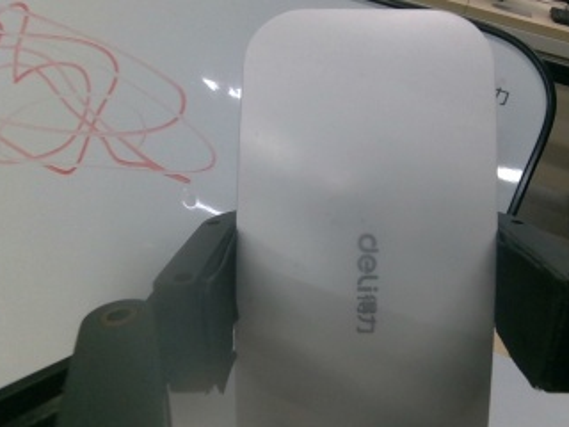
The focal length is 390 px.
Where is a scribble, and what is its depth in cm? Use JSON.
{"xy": [64, 104], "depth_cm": 17.7}
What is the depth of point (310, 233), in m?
0.086
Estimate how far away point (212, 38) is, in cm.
16.3
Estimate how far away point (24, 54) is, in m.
0.183
